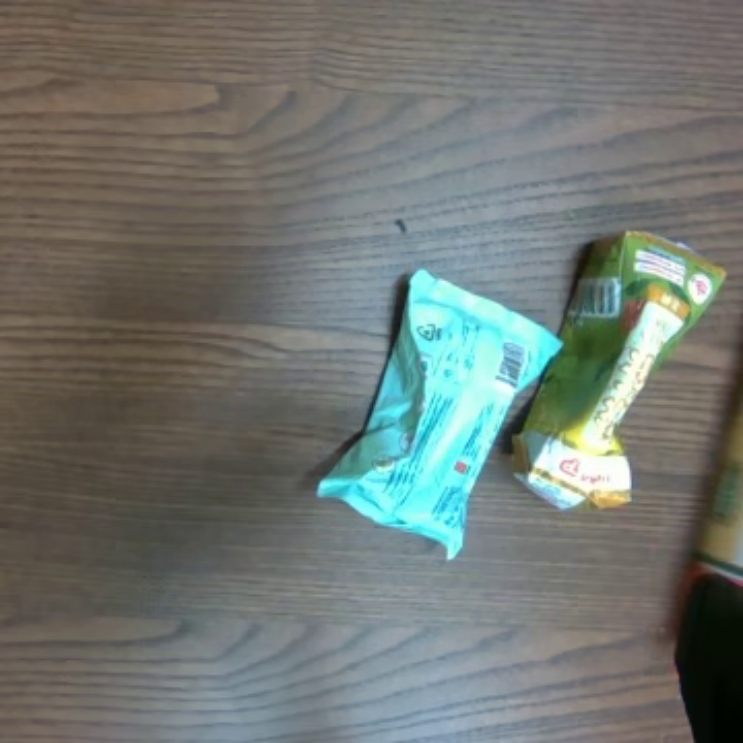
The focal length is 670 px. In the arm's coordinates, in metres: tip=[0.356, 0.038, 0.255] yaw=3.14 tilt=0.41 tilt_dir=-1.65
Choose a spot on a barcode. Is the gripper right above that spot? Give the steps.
Barcode: at (512, 351)
Going straight down, the gripper lands at: (297, 411)
Error right in the image ≈ 0.105 m
Error up in the image ≈ 0.033 m
Image right, in the arm's axes = (cos(yaw), sin(yaw)) = (cos(3.14), sin(3.14)) = (-1.000, 0.002)
Image up, in the arm's axes = (-sin(yaw), cos(yaw)) = (-0.002, -1.000)
Move = error right × image right + error up × image up = 0.105 × (-1.000, 0.002) + 0.033 × (-0.002, -1.000) = (-0.105, -0.033) m
Goal = tip + move = (0.356, 0.038) + (-0.105, -0.033) = (0.251, 0.005) m
Distance to move = √((-0.105)² + (-0.033)²) = 0.110 m
Lined up (within 0.02 m)? 0.110 ≥ 0.02, so no
